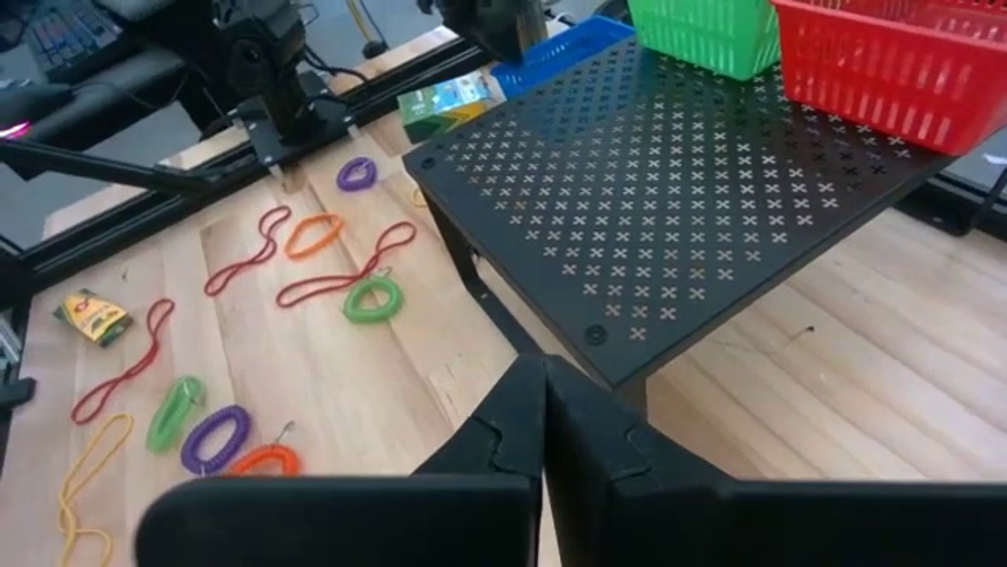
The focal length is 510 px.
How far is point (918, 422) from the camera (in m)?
0.287
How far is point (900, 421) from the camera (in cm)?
29.0
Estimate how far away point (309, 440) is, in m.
0.372
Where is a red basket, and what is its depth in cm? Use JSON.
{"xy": [892, 62], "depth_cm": 21.7}
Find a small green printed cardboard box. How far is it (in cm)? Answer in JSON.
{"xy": [438, 107], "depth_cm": 59.1}
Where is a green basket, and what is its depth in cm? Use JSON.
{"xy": [718, 33], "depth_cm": 28.9}
